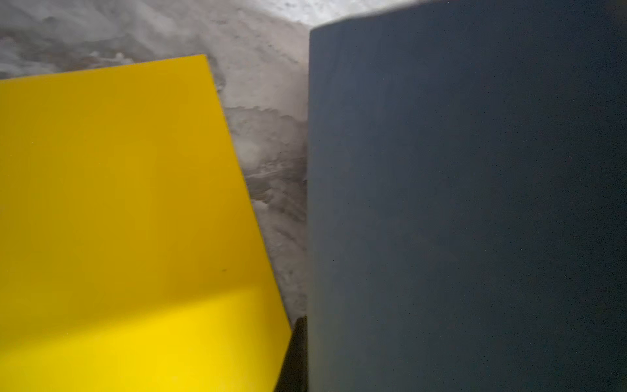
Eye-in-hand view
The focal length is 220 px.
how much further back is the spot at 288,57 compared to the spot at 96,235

2.9 centimeters

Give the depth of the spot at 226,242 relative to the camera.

11.7 centimeters

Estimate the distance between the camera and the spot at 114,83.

9.7 centimeters

